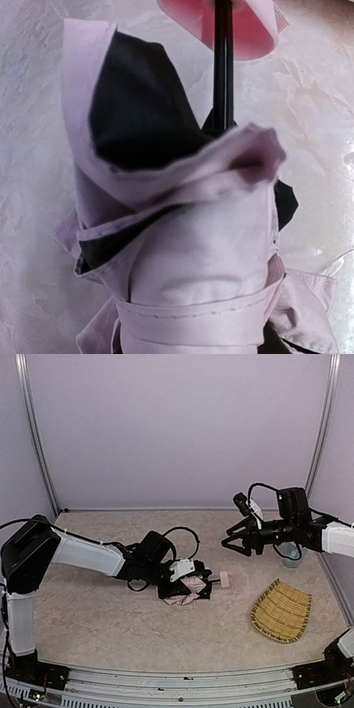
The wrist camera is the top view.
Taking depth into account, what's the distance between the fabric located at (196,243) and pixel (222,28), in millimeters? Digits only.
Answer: 71
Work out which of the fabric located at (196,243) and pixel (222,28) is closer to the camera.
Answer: fabric located at (196,243)
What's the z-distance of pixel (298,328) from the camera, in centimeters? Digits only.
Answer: 7.1
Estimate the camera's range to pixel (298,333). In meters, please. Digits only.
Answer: 0.071
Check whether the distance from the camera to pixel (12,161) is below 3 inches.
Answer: No.
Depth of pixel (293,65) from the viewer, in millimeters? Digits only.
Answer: 145
